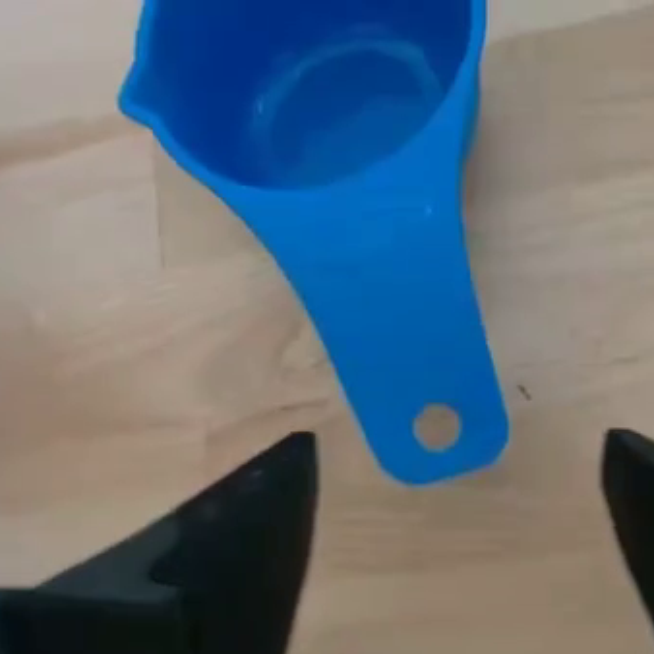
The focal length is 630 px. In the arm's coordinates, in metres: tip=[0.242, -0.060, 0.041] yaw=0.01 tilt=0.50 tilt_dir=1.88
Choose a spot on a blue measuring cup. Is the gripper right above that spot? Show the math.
Blue measuring cup: pixel (326, 117)
Spot straight below the gripper: (463, 458)
Gap right in the image ≈ -0.040 m
Gap up in the image ≈ 0.097 m
Image right, in the arm's axes = (cos(yaw), sin(yaw)) = (cos(0.01), sin(0.01)) = (1.000, 0.010)
Image up, in the arm's axes = (-sin(yaw), cos(yaw)) = (-0.010, 1.000)
Move = gap right × image right + gap up × image up = -0.040 × (1.000, 0.010) + 0.097 × (-0.010, 1.000) = (-0.041, 0.097) m
Target = tip + move = (0.242, -0.060) + (-0.041, 0.097) = (0.201, 0.037) m
Length of the move = √((-0.041)² + 0.097²) = 0.105 m
Lined up (within 0.02 m)? 0.105 ≥ 0.02, so no
